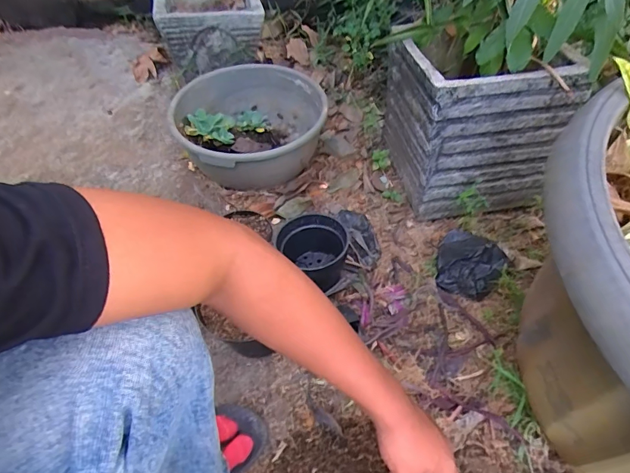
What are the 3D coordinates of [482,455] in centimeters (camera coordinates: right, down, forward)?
(26.8, 35.0, 67.3)

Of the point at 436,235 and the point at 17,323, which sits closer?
the point at 17,323

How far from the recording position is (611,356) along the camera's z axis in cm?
33.2

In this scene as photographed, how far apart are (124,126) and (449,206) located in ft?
3.419

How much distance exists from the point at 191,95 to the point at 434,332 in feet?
3.084

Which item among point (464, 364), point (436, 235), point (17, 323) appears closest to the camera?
point (17, 323)

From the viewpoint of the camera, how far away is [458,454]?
673mm

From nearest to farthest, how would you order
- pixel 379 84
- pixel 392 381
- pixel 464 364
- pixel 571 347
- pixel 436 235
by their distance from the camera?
pixel 392 381 → pixel 571 347 → pixel 464 364 → pixel 436 235 → pixel 379 84

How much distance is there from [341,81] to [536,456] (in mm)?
1174

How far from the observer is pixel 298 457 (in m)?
0.661

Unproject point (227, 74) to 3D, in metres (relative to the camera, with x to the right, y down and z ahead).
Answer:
(-0.249, -0.461, 1.194)

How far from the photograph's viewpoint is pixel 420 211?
3.148 feet

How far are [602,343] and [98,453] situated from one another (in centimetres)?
38.4

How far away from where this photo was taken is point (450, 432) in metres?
0.688

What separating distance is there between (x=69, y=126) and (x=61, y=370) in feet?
4.535

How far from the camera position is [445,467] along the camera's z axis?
0.450 m

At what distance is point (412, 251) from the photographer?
0.926 m

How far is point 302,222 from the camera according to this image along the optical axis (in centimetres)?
83.9

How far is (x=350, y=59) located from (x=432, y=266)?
837 mm

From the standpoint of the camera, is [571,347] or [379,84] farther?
[379,84]

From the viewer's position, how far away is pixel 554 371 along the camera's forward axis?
53.8 centimetres

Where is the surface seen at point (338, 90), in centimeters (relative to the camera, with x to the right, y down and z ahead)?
(8.0, -49.7, 143.0)

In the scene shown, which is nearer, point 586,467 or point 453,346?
point 586,467
